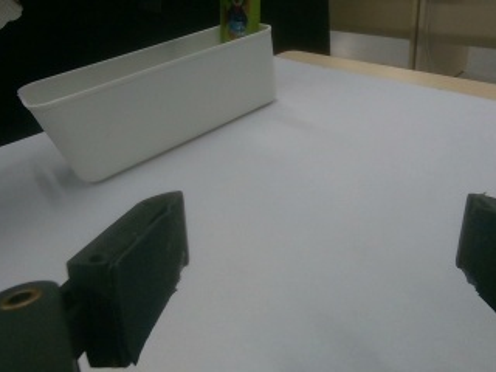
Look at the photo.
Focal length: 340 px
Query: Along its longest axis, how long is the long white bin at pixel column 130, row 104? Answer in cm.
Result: My estimate is 25.5 centimeters.
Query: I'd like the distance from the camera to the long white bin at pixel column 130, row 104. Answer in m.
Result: 0.339 meters.
